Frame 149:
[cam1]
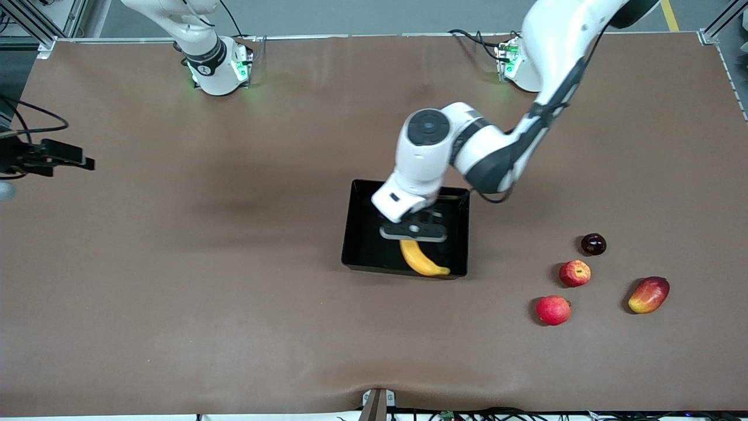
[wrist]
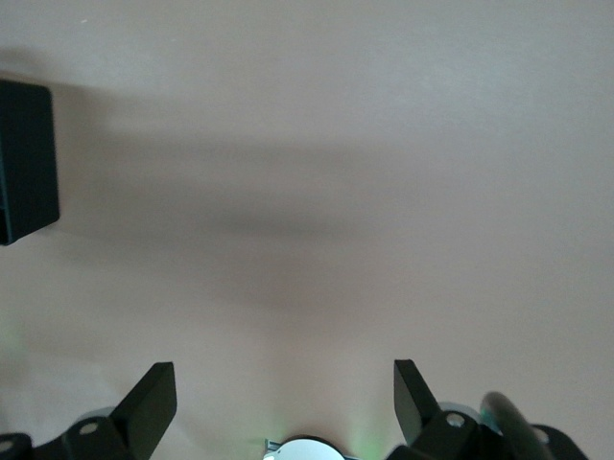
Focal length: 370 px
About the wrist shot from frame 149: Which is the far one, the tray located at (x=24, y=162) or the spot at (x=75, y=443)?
tray located at (x=24, y=162)
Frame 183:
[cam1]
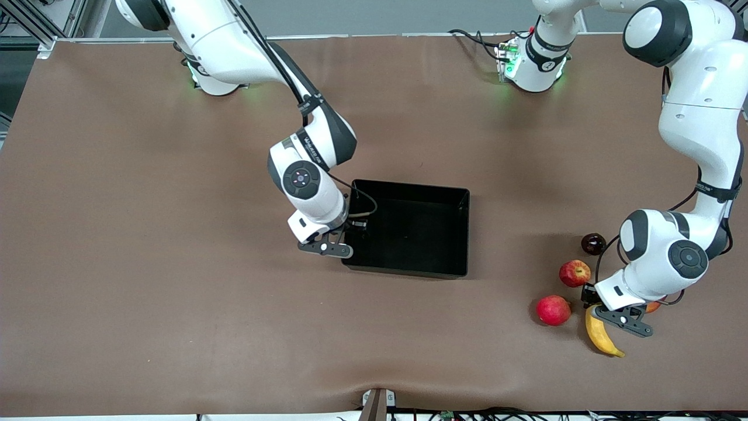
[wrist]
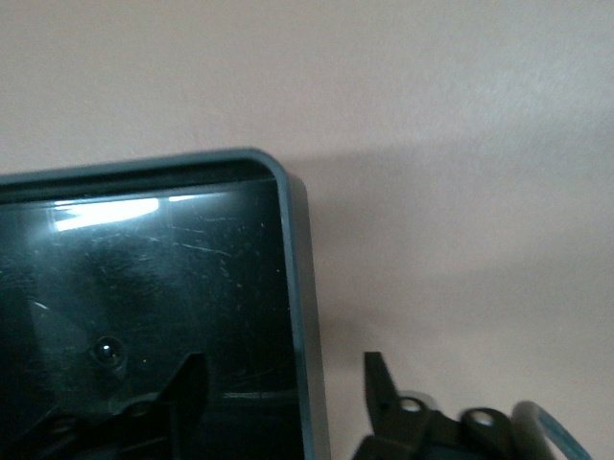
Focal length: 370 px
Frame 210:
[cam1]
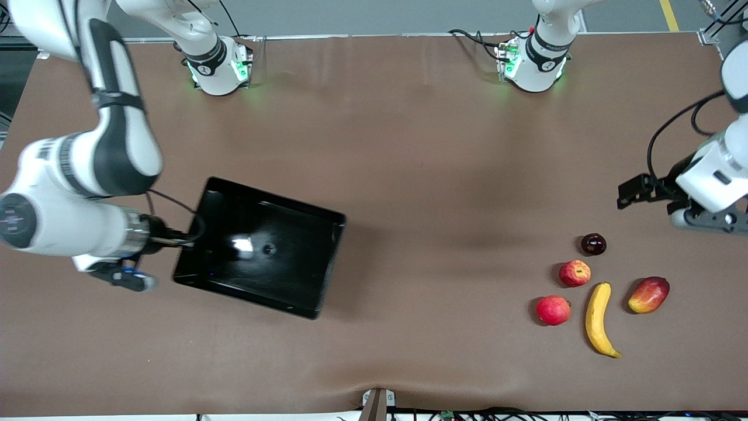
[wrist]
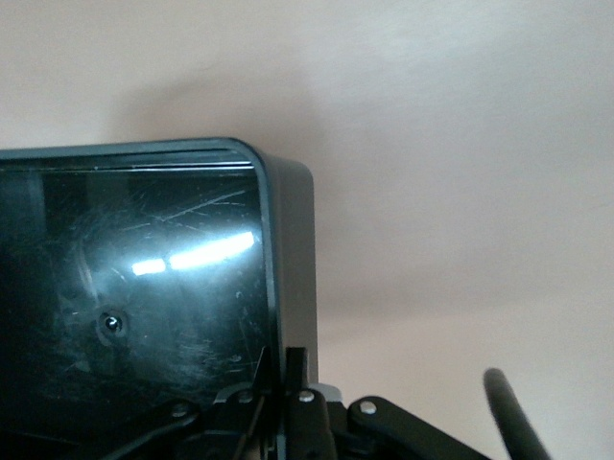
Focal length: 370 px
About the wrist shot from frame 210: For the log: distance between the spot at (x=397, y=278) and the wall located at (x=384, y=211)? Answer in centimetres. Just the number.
8.0
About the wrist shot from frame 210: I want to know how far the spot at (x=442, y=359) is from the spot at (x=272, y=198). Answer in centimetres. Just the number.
40.4
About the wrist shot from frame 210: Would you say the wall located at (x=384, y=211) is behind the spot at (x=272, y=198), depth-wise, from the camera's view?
yes
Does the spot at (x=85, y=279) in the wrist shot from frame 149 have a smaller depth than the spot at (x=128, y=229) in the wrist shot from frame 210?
no
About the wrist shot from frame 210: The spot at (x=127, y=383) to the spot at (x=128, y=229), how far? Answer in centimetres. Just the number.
11.4
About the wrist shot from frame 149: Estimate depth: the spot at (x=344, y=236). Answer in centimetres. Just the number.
55.9
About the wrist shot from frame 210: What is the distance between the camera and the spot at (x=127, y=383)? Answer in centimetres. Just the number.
25.9
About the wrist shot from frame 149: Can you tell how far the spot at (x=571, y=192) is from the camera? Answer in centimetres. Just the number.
48.2
